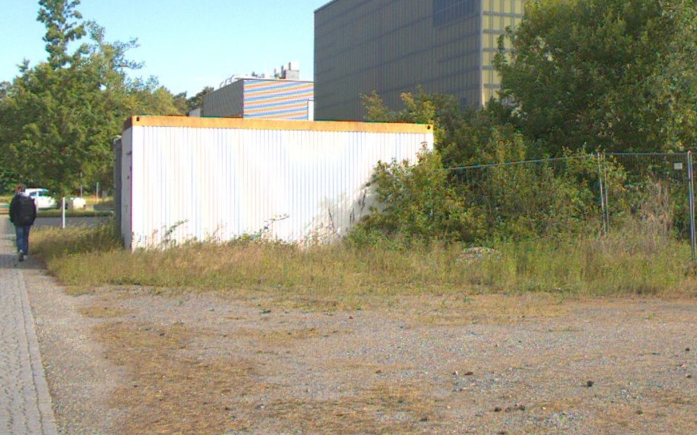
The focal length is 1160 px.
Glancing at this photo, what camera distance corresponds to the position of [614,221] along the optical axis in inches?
947

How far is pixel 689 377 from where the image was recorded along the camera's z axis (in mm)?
9146

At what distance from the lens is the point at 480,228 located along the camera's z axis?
22709mm

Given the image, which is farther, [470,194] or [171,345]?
[470,194]

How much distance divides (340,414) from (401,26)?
40684 millimetres

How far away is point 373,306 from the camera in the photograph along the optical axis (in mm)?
15193

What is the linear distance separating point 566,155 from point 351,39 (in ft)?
99.3

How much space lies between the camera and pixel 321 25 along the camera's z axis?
197 ft

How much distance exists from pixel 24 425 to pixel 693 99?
18.9 m

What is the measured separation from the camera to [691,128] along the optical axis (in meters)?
27.6

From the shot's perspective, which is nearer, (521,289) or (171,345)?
(171,345)

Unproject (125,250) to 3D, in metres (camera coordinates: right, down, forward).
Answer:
(-3.98, 0.57, 21.30)

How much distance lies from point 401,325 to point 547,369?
364cm

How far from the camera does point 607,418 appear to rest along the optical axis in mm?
7712

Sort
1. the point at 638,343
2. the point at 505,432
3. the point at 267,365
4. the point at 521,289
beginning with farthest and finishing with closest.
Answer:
the point at 521,289, the point at 638,343, the point at 267,365, the point at 505,432

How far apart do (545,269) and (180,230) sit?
25.2 ft

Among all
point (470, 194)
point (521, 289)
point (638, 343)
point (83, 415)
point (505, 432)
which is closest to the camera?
point (505, 432)

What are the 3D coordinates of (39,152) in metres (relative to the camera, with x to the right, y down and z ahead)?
(-18.95, -3.84, 73.62)

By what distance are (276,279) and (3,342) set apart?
24.2ft

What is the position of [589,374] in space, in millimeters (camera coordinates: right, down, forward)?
(1967, 1220, 9379)

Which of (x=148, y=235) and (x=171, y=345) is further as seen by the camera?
(x=148, y=235)

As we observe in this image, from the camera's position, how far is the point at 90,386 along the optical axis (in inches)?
366

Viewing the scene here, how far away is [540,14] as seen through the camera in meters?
29.0
